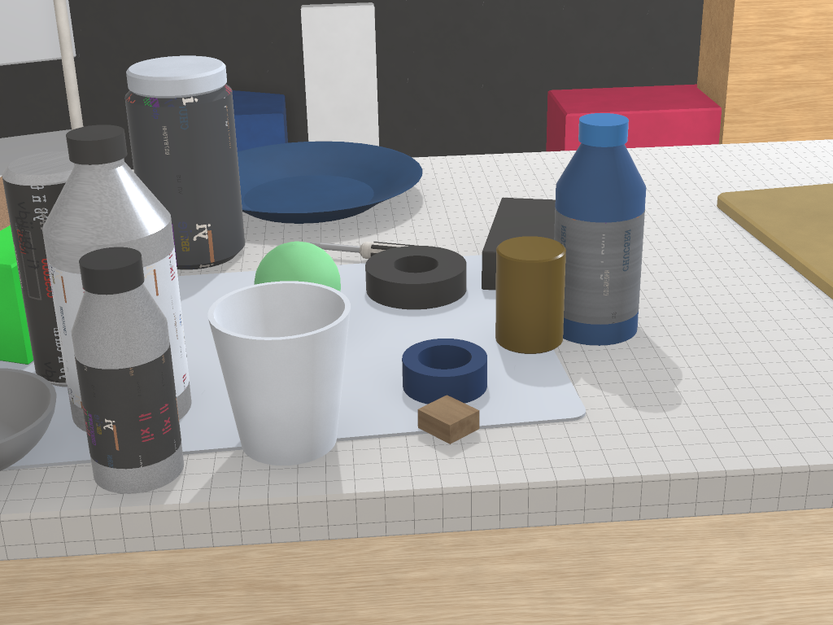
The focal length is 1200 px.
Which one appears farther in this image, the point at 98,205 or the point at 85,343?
the point at 98,205

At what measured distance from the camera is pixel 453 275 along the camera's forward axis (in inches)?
32.33

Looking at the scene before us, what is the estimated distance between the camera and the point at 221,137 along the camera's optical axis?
86.5 centimetres

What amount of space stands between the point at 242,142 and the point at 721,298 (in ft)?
9.12

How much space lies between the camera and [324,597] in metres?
1.98

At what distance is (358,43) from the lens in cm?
318.6

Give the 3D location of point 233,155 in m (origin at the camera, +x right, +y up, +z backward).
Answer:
(-0.135, 0.116, -0.884)

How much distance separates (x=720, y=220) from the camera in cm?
96.7

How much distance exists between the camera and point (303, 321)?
66.4 centimetres

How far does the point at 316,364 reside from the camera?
610 millimetres

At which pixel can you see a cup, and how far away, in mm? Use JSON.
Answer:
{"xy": [283, 371], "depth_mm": 605}

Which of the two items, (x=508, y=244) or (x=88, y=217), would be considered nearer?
(x=88, y=217)

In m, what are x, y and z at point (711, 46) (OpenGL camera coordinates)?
(0.591, 0.532, -2.399)

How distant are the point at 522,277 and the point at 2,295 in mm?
318

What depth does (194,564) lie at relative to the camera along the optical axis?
2067 millimetres

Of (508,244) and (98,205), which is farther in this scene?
(508,244)

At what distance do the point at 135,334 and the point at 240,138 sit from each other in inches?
116.18

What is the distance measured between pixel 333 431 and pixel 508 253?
0.17 metres

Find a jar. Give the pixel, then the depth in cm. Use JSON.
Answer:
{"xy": [189, 153], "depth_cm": 85.3}
